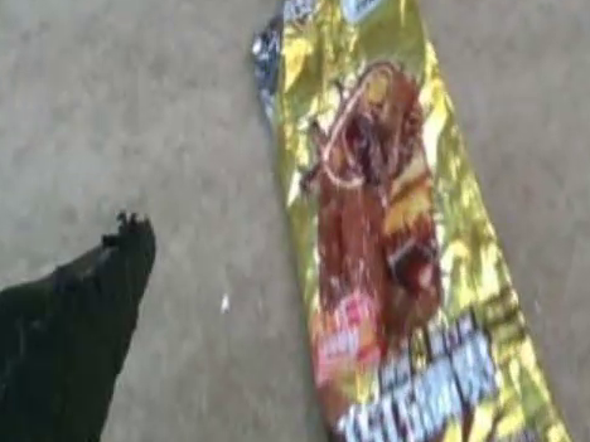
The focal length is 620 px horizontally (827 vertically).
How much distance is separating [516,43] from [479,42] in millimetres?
18

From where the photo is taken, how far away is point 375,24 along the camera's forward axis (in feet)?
0.870

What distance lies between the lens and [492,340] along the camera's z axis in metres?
0.214

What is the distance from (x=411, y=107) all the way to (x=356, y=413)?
0.315ft

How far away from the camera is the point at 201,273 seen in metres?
0.239

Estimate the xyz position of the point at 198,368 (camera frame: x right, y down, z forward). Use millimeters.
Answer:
(-34, 40, 225)

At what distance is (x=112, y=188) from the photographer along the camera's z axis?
0.832ft

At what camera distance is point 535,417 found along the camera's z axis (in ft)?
0.668

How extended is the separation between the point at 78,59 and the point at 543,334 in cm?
21.4

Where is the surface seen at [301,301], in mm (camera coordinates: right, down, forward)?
(3, 23, 235)

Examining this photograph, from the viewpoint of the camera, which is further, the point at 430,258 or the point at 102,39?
the point at 102,39

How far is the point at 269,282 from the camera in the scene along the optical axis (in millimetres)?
238

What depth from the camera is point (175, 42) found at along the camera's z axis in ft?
0.928

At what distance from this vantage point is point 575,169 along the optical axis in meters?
0.259

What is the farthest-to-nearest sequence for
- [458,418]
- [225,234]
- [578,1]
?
[578,1] > [225,234] > [458,418]

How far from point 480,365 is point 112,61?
18.4cm

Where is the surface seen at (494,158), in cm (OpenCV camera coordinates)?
(8.8, -2.1, 26.1)

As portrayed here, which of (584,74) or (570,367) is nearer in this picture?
(570,367)

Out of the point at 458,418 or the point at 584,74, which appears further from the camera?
the point at 584,74

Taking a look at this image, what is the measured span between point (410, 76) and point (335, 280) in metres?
0.073

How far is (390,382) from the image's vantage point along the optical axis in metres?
0.216

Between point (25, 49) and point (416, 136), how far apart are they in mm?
171

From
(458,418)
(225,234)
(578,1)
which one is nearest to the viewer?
(458,418)
